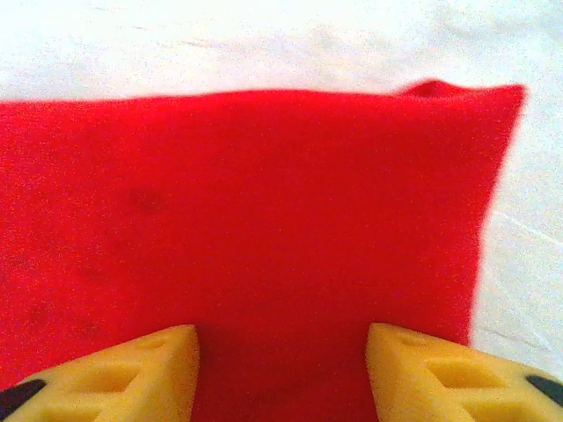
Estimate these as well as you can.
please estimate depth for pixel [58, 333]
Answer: roughly 3.9 inches
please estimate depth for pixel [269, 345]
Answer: roughly 3.7 inches
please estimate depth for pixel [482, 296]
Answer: roughly 3.7 inches
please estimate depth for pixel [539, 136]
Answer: roughly 3.4 inches
